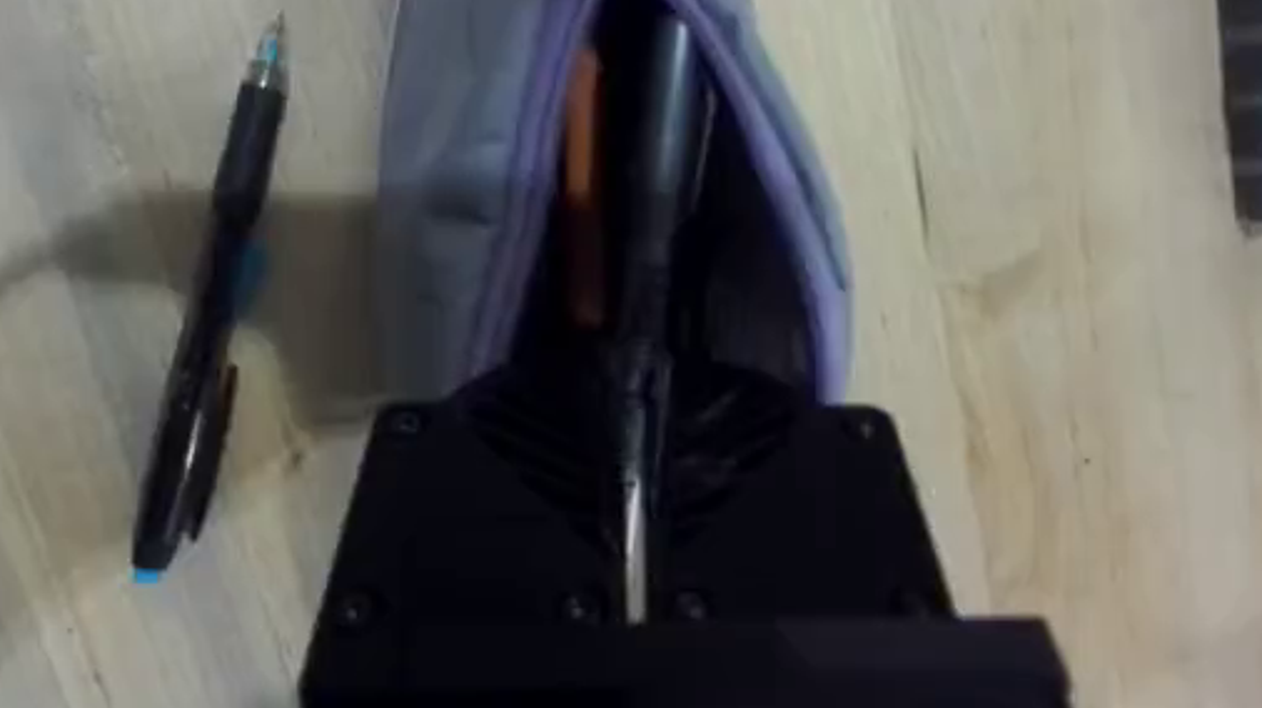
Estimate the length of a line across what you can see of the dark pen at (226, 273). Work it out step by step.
Actual size ~ 14.8 cm
Endpoints: (157, 578), (283, 26)
Apparent size = sqrt((283 - 157)**2 + (578 - 26)**2) = 566 px
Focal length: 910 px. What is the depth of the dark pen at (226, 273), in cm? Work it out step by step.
Distance from the camera = focal length * actual size / apparent size = 910 * 14.8 / 566 = 23.8 cm
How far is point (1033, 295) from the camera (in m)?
0.325
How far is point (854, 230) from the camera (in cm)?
30.0
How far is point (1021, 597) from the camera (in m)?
0.340
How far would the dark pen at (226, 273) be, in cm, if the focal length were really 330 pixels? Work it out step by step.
Distance from the camera = focal length * actual size / apparent size = 330 * 14.8 / 566 = 8.6 cm
